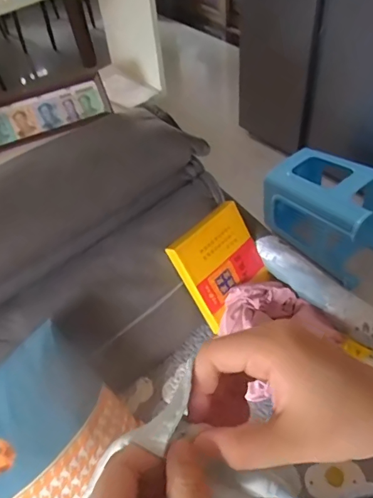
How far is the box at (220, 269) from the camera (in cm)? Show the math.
Edges: (166, 247), (217, 333)
Real size ≈ 25.8 cm
Size in pixels = √((217 - 166)² + (333 - 247)²) = 100 px
Focal length ≈ 450 px
Depth = focal length · real size / size in pixels = 450 · 25.8 / 100 = 116.1 cm
